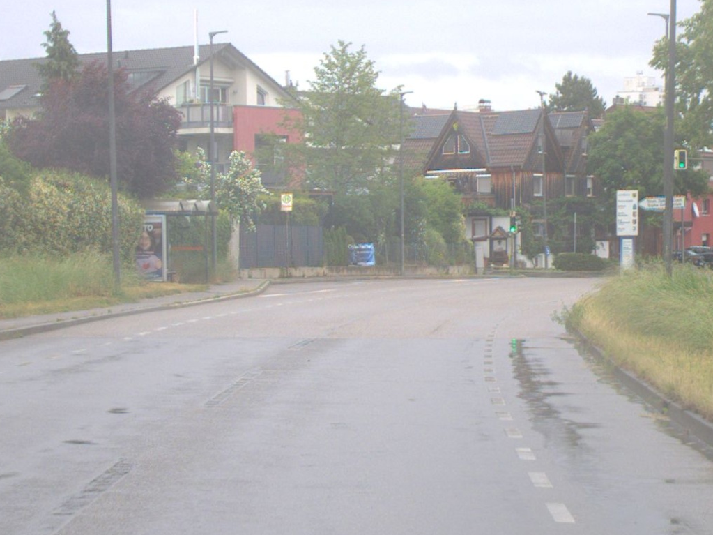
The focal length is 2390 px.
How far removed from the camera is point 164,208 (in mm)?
71596

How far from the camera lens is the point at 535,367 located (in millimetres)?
29754

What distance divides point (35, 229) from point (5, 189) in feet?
6.67

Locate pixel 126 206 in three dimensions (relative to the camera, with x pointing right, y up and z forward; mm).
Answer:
(-6463, 1711, 67012)

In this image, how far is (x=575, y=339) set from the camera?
3906cm

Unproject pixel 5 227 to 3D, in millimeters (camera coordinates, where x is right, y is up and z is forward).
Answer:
(-8340, 950, 56769)

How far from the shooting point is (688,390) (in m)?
22.1

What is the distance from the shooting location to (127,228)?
67768mm

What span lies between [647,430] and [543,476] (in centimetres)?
420

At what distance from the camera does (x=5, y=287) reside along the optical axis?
44.0 m

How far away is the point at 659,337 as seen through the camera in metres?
30.8

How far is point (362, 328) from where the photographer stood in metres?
42.1

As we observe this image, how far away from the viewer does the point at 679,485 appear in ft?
49.8

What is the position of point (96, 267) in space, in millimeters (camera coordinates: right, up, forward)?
(-5923, 4, 54350)
